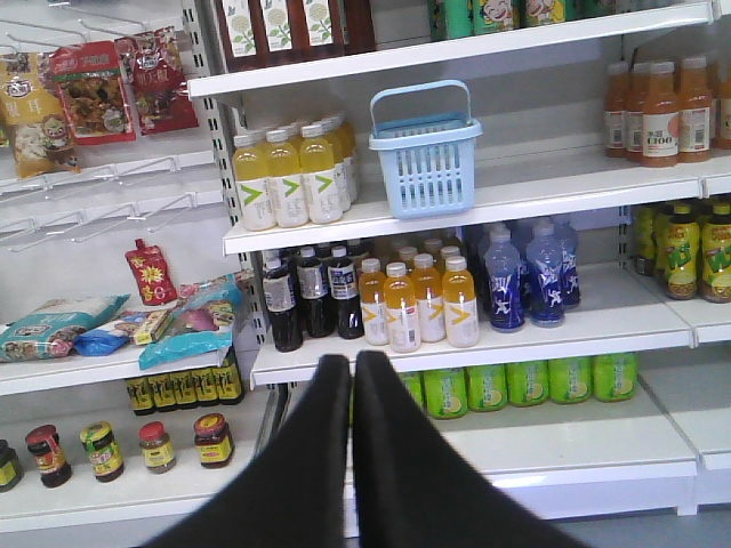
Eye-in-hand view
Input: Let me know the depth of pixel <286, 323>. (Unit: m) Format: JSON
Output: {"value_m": 1.12}
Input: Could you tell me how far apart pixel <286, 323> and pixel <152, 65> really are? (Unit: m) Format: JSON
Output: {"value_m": 0.66}
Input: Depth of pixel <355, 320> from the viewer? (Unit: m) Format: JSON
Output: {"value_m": 1.24}
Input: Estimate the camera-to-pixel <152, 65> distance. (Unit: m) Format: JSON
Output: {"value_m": 1.26}
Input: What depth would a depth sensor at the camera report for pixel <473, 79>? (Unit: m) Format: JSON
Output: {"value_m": 1.31}
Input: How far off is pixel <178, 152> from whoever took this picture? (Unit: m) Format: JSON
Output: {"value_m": 1.38}
